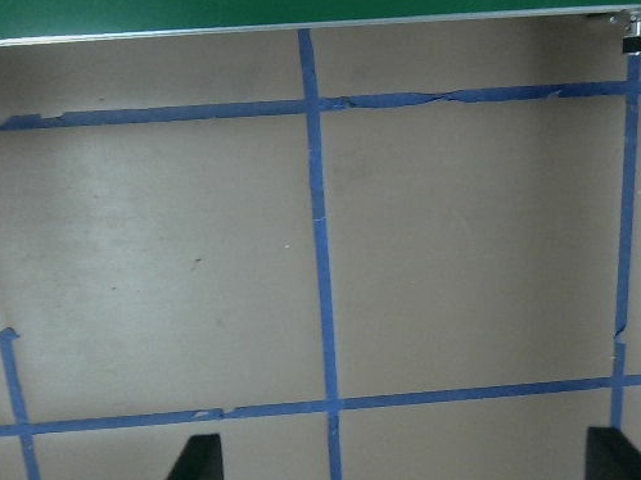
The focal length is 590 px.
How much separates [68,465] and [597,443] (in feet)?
1.573

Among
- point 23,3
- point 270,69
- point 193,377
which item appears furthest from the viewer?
point 193,377

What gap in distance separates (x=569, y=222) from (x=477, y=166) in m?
0.088

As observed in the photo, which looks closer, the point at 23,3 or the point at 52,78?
the point at 23,3

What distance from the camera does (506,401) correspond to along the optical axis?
1.621ft

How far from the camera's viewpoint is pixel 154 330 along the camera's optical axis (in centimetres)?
47.5

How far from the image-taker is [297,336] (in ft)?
1.566

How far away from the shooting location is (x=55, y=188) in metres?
0.445

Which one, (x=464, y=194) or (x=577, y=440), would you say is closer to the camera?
(x=464, y=194)

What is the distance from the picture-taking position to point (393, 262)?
462 millimetres

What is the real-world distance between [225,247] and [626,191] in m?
0.313

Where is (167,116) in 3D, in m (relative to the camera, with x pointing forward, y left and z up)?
(0.432, 0.109, 0.089)

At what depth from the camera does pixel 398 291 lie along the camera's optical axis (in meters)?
0.468

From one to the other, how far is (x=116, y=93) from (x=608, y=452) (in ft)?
1.294

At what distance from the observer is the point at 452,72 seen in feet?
1.394

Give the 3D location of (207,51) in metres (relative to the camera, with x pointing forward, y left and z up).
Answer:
(0.421, 0.079, 0.133)

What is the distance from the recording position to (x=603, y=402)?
1.625 ft

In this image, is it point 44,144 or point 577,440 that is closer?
point 44,144

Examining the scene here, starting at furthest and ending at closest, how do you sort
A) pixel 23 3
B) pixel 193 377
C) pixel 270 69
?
pixel 193 377, pixel 270 69, pixel 23 3

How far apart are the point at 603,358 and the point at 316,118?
30.9 cm

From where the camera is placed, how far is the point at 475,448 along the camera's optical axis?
1.657 feet

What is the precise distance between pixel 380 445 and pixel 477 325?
0.132 m

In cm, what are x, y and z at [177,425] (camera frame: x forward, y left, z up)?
(49.7, 11.6, -15.1)
